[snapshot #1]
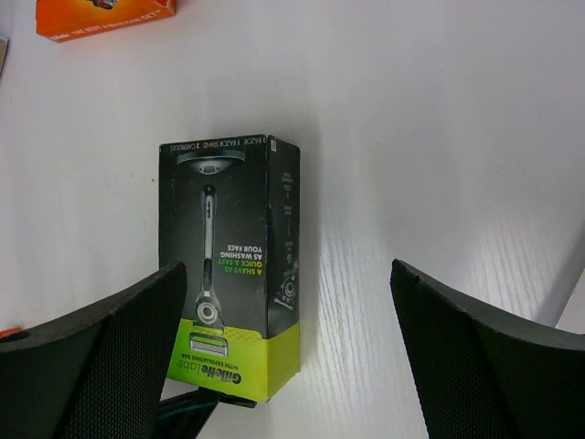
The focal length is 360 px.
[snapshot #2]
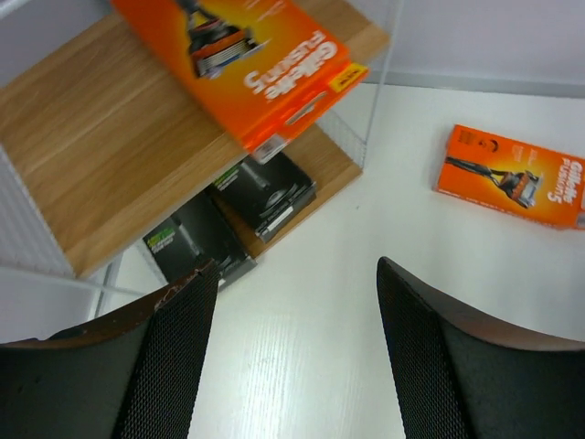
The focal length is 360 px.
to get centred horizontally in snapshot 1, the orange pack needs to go right.
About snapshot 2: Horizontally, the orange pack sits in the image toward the right.
